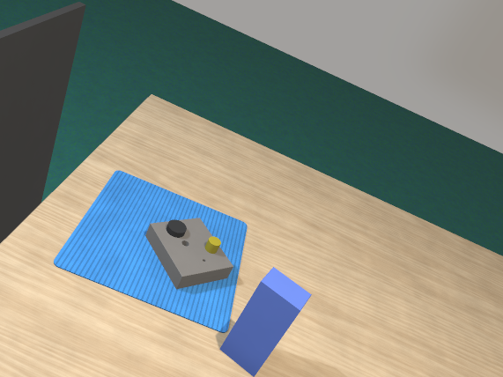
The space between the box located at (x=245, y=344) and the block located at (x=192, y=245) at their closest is 4 inches.
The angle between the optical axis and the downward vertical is 59 degrees.
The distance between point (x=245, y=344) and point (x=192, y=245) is 8 inches.
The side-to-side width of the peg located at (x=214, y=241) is 1 inch.
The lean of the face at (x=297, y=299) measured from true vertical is 90 degrees.
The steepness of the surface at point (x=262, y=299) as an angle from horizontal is 90 degrees.
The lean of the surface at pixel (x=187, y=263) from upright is 90 degrees.
